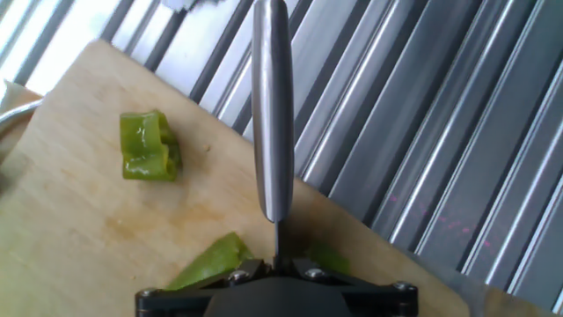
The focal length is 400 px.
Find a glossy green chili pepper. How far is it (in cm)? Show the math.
Location: (149, 143)
Edge pixels: (148, 113), (152, 180)
Size in the image = √((152 − 148)² + (180 − 113)²) = 67 px
True size ≈ 4.3 cm
Depth = focal length × true size ÷ size in the image = 400 × 4.3 ÷ 67 = 25.7 cm
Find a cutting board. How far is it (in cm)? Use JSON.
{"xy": [104, 233], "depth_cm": 27.4}
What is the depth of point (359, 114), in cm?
30.3
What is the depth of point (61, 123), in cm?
27.7
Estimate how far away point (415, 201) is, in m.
0.301
